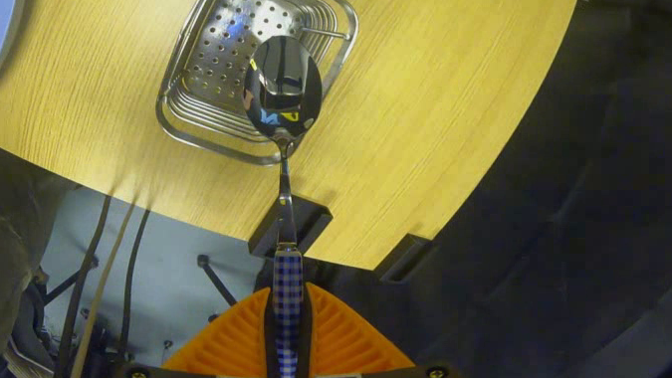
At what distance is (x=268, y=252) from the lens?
336 mm

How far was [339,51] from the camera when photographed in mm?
241

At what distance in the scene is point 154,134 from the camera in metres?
0.234

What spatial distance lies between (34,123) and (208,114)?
16.3 cm

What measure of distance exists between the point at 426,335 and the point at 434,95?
0.788 meters

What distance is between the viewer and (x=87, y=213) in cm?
102.1

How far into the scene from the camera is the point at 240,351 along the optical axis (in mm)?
90

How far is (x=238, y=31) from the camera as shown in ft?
0.681

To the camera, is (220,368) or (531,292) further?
(531,292)

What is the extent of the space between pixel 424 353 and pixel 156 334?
1.552 meters

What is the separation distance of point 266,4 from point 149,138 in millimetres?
156

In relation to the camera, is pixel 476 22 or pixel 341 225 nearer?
pixel 476 22

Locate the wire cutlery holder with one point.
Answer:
[203, 111]

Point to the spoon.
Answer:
(284,87)

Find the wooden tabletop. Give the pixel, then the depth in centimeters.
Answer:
(422, 51), 26.2 centimeters

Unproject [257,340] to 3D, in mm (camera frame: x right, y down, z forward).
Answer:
(-25, 60, 98)

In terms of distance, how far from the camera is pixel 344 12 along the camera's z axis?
222mm

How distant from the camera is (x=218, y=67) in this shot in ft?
0.719

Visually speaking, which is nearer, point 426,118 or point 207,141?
point 207,141

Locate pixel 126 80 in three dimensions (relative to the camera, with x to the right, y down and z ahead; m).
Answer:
(-0.158, -0.094, 0.199)
